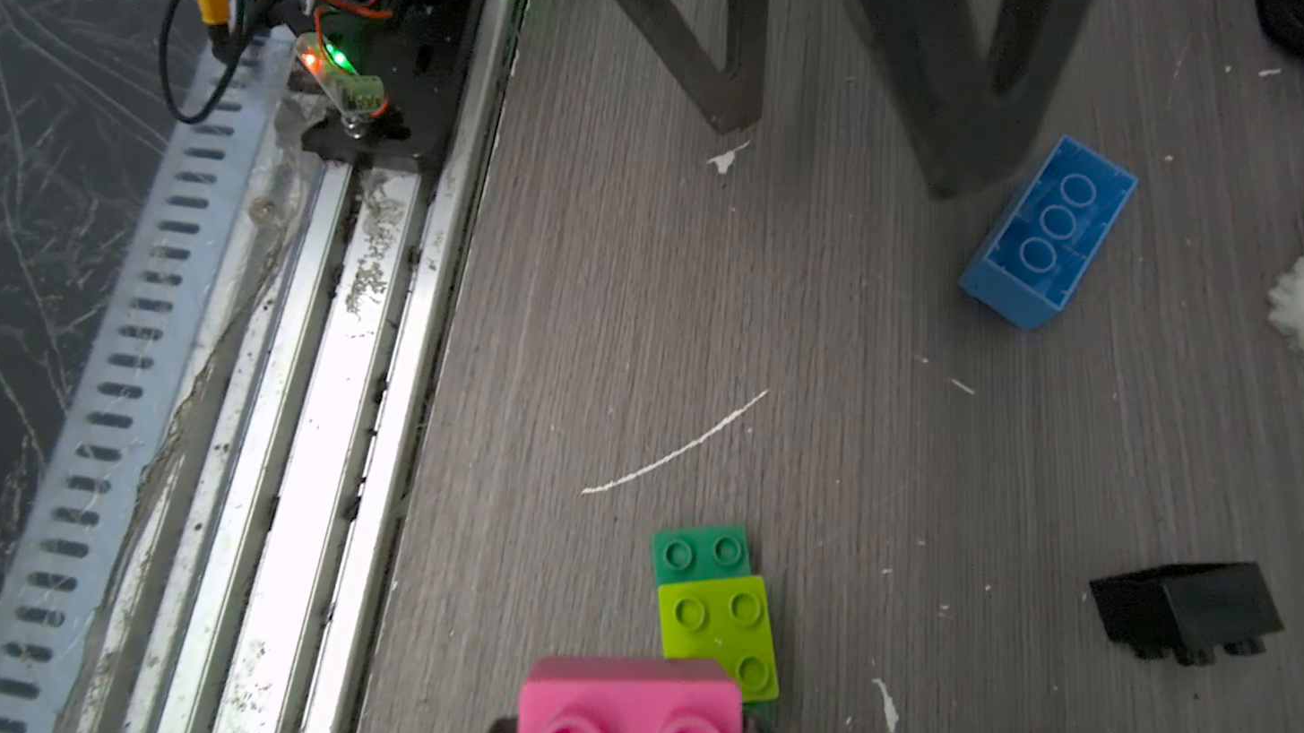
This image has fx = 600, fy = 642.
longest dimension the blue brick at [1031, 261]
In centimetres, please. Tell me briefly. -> Maybe 6.8cm.
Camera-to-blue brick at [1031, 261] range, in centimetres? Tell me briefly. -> Close to 22.8cm.
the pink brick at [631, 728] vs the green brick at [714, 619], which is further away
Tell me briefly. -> The green brick is farther.
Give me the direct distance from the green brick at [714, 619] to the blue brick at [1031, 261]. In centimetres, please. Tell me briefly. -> Around 17.6cm, point to point.
